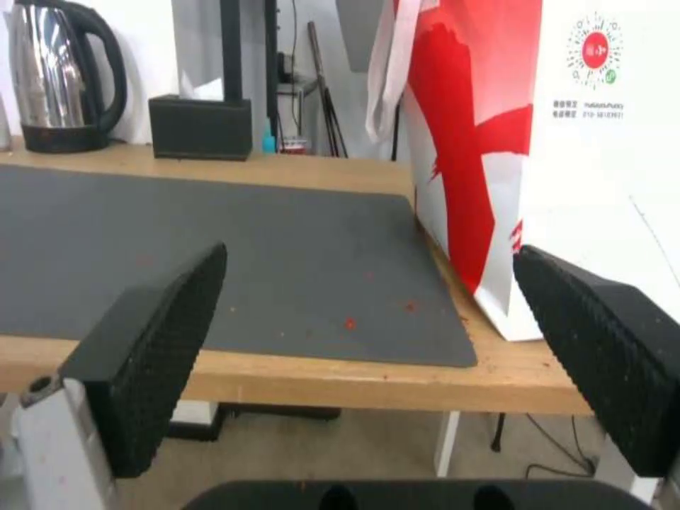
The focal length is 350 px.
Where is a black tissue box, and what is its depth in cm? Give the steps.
Location: (190, 129)
Edge pixels: (151, 125), (251, 129)
Apparent size = sqrt((251 - 151)^2 + (129 - 125)^2) = 100 px
True size ≈ 21.4 cm
Distance from the camera = focal length * true size / apparent size = 350 * 21.4 / 100 = 74.9 cm
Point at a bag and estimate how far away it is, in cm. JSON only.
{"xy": [542, 105], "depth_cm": 28.0}
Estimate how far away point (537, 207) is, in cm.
29.5
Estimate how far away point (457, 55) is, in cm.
30.9
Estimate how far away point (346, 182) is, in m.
0.718
